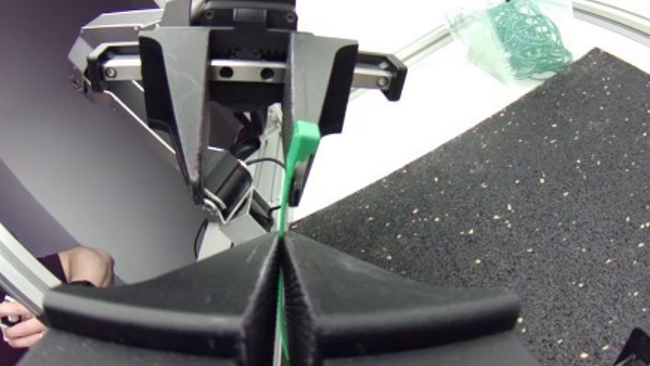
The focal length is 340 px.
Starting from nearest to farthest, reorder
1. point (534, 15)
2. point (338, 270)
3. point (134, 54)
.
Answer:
1. point (338, 270)
2. point (134, 54)
3. point (534, 15)

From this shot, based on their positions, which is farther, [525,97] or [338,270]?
[525,97]

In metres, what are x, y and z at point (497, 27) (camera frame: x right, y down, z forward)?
(0.237, -0.198, 0.375)

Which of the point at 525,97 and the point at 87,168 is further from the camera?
the point at 87,168

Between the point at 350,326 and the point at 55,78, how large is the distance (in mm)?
1936

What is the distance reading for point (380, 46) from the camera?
0.762m

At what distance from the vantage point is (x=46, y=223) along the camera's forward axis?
102.0cm

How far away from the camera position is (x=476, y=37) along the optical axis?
0.469 m

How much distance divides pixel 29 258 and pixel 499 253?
0.402 metres

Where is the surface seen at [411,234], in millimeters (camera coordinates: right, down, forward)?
(102, 61, 386)

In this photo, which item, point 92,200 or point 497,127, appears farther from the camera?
point 92,200

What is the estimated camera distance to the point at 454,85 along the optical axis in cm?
57.6

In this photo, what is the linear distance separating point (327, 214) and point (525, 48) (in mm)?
386

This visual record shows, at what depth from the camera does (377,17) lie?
2.359 feet

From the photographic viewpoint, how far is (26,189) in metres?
0.969

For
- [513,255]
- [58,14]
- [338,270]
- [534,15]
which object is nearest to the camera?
[338,270]

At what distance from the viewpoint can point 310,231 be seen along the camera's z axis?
0.498 meters

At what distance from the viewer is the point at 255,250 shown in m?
0.084

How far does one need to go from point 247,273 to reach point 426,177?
15.88 inches

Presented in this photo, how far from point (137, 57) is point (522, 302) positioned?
0.337 m

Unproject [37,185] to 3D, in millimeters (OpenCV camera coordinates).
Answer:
(-1179, 43, 1033)

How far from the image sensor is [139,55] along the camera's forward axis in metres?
0.143

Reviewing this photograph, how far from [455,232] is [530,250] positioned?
9.1cm
